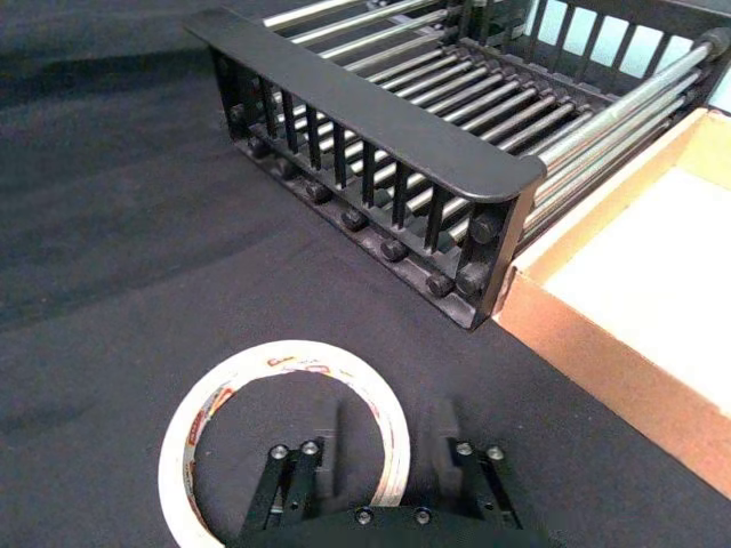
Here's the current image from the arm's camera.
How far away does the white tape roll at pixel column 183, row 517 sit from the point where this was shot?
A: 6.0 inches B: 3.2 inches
A: 6.0 inches
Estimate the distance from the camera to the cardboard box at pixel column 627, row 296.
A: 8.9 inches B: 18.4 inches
A: 8.9 inches
